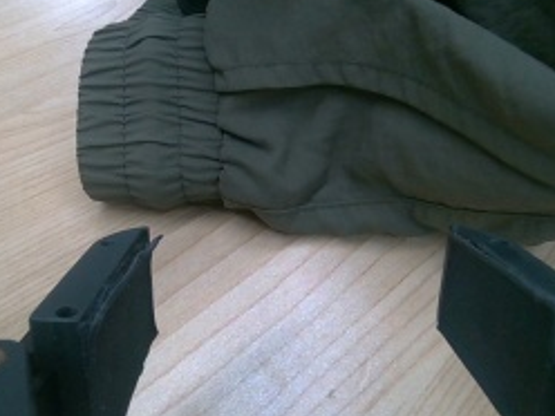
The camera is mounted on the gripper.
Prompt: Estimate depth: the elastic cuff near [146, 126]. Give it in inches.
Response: About 6.4 inches.

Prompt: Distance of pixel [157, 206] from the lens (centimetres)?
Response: About 16.9 centimetres.

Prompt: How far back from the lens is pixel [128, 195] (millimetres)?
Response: About 165 millimetres.

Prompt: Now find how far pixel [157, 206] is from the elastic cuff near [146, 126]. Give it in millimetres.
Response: About 28 millimetres.

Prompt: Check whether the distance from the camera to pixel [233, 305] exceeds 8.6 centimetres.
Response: Yes.

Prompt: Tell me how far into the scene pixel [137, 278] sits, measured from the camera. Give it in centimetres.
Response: About 8.5 centimetres.

